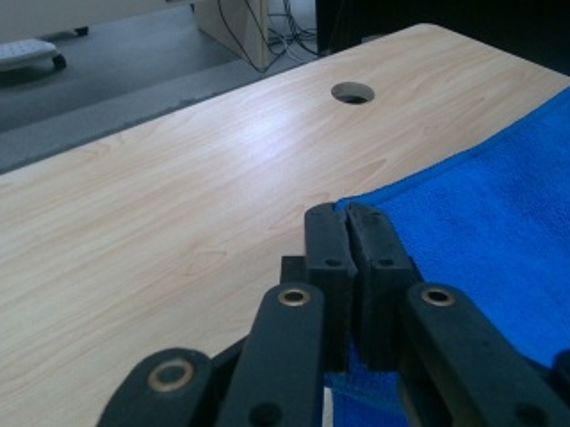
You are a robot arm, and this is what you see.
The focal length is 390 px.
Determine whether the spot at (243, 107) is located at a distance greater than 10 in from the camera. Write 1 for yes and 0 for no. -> 1
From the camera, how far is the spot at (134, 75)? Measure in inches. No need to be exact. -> 64
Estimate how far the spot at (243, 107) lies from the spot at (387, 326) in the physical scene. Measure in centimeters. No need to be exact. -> 36
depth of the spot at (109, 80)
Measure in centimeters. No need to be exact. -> 160
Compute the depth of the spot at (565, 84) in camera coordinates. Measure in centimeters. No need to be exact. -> 46
